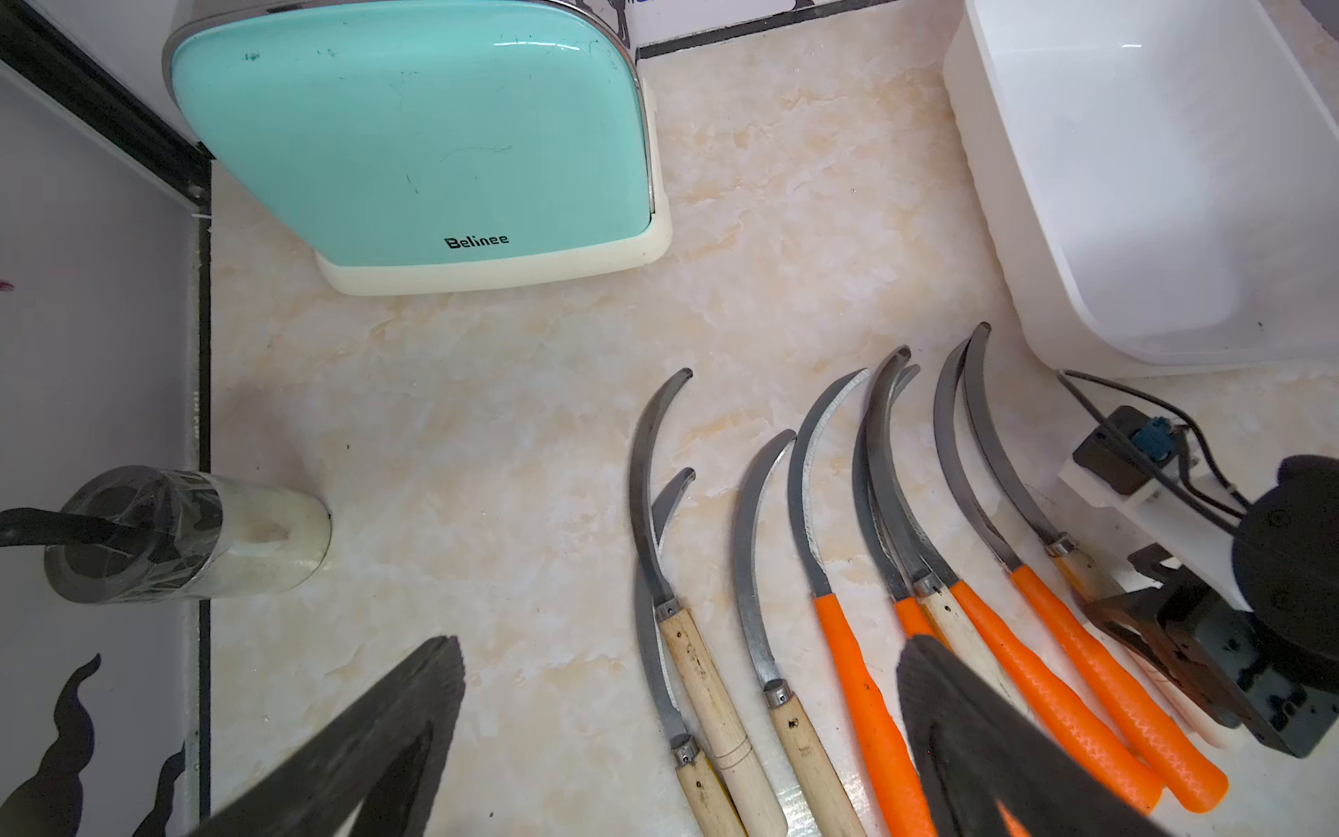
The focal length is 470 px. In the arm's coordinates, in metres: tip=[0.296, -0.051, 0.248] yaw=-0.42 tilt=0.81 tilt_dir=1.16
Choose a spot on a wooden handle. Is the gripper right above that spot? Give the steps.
Wooden handle: at (727, 739)
Going straight down, the gripper lands at: (679, 604)
Offset right in the image: about 0.027 m
Offset up in the image: about -0.069 m
Image right, in the arm's axes = (cos(yaw), sin(yaw)) = (cos(-0.42), sin(-0.42)) = (0.913, -0.408)
Image up, in the arm's axes = (-sin(yaw), cos(yaw)) = (0.408, 0.913)
Move = offset right * image right + offset up * image up = 0.027 * (0.913, -0.408) + (-0.069) * (0.408, 0.913) = (-0.004, -0.074) m
New position = tip + move = (0.296, -0.051) + (-0.004, -0.074) = (0.292, -0.125) m
Distance to move = sqrt((-0.004)^2 + (-0.074)^2) = 0.074 m
Lined up (within 0.02 m)? 0.074 >= 0.02, so no
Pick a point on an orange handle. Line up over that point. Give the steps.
Orange handle: at (1192, 774)
Going straight down, the gripper lands at: (679, 604)
Offset right in the image: about 0.302 m
Offset up in the image: about -0.090 m
Image right, in the arm's axes = (cos(yaw), sin(yaw)) = (cos(-0.42), sin(-0.42)) = (0.913, -0.408)
Image up, in the arm's axes = (-sin(yaw), cos(yaw)) = (0.408, 0.913)
Move = offset right * image right + offset up * image up = 0.302 * (0.913, -0.408) + (-0.090) * (0.408, 0.913) = (0.239, -0.205) m
New position = tip + move = (0.296, -0.051) + (0.239, -0.205) = (0.535, -0.256) m
Distance to move = sqrt(0.239^2 + (-0.205)^2) = 0.315 m
Lined up to begin with (within 0.02 m)? 0.315 >= 0.02, so no
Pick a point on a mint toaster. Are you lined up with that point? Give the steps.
Mint toaster: at (439, 134)
Going straight down, the gripper lands at: (679, 604)
Offset right in the image: about -0.129 m
Offset up in the image: about 0.229 m
Image right, in the arm's axes = (cos(yaw), sin(yaw)) = (cos(-0.42), sin(-0.42)) = (0.913, -0.408)
Image up, in the arm's axes = (-sin(yaw), cos(yaw)) = (0.408, 0.913)
Move = offset right * image right + offset up * image up = -0.129 * (0.913, -0.408) + 0.229 * (0.408, 0.913) = (-0.024, 0.262) m
New position = tip + move = (0.296, -0.051) + (-0.024, 0.262) = (0.272, 0.211) m
Distance to move = sqrt((-0.024)^2 + 0.262^2) = 0.263 m
Lined up (within 0.02 m)? 0.263 >= 0.02, so no
